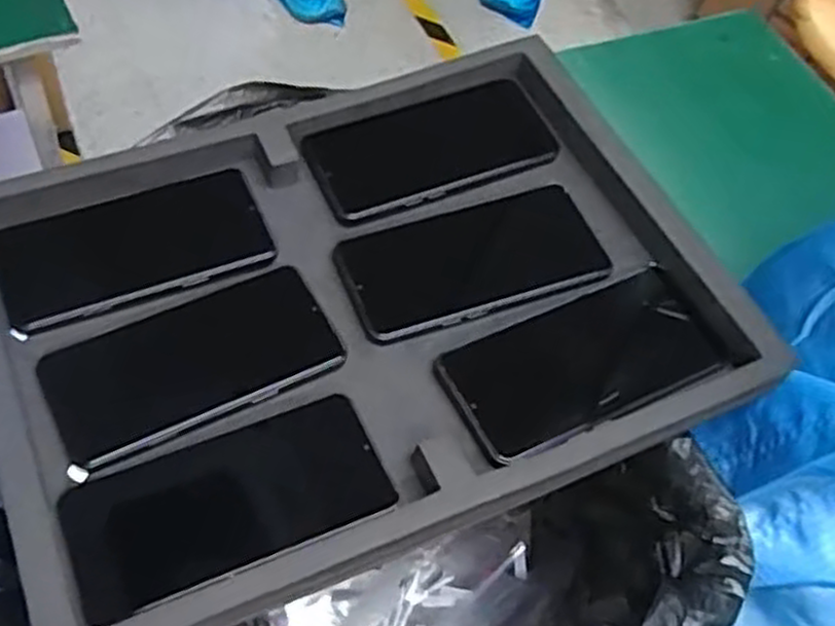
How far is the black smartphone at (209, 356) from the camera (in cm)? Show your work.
Opposite edges: (54, 423), (320, 308)
Physical size across the line of sight ≈ 16.8 cm
Size in pixels = √((320 - 54)² + (423 - 308)²) = 290 px
Focal length ≈ 790 px
Distance = focal length · physical size / size in pixels = 790 · 16.8 / 290 = 45.8 cm
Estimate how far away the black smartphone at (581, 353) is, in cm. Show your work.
Opposite edges: (460, 416), (697, 316)
Physical size across the line of sight ≈ 15.0 cm
Size in pixels = √((697 - 460)² + (416 - 316)²) = 257 px
Distance = focal length · physical size / size in pixels = 790 · 15.0 / 257 = 46.1 cm
